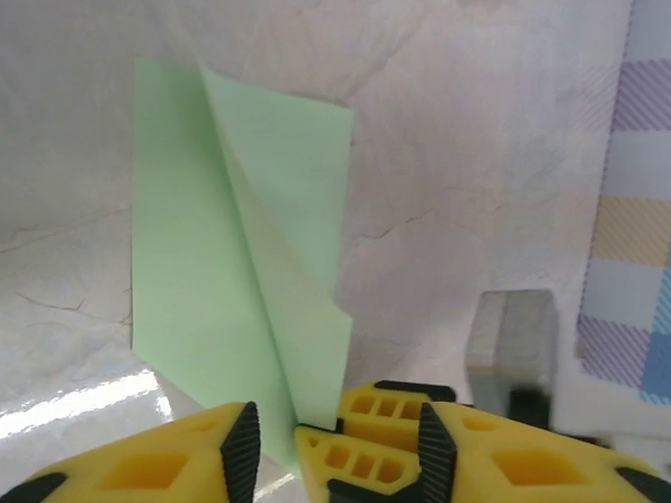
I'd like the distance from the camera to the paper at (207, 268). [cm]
Around 15.9 centimetres.

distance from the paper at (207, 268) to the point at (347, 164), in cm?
Around 8.2 centimetres.

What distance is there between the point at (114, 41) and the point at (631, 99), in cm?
Around 67.3 centimetres.

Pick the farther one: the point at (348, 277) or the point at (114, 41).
The point at (348, 277).

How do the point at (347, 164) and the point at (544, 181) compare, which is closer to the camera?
The point at (347, 164).

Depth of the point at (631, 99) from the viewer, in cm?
Around 59.2 centimetres.

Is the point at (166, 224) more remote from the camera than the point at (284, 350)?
No.

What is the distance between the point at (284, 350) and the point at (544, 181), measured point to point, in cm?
Around 31.7 centimetres.

